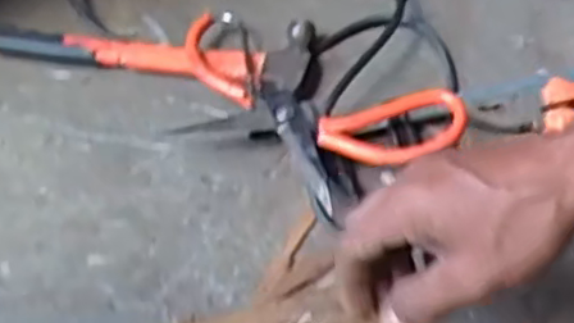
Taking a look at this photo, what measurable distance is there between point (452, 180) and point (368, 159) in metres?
0.155

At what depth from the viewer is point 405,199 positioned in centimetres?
40.9

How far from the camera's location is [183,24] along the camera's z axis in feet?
2.147

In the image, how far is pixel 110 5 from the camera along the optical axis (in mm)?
662

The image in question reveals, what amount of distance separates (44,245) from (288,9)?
0.263m

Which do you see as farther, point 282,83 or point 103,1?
point 103,1

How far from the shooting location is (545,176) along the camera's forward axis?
0.375 meters

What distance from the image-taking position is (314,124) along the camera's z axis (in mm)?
572

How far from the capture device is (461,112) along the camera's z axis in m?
0.541

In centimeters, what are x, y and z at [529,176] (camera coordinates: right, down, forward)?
(10.9, 0.7, 37.6)

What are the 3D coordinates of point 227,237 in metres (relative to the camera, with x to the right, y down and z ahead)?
(-0.039, 0.050, 0.551)

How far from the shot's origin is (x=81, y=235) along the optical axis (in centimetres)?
55.6

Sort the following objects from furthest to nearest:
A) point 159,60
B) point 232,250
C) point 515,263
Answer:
point 159,60 > point 232,250 > point 515,263

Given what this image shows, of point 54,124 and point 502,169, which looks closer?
point 502,169

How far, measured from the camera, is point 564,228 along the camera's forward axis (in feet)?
1.239

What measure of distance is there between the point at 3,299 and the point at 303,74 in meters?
0.252

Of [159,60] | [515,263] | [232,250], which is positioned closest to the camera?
[515,263]

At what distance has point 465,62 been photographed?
63.7 cm

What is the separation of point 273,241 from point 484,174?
19.7 cm

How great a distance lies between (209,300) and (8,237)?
0.143 metres

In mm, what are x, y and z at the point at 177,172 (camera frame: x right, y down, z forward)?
(-76, 7, 578)

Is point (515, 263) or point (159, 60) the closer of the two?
point (515, 263)

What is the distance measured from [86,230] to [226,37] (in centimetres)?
18.5
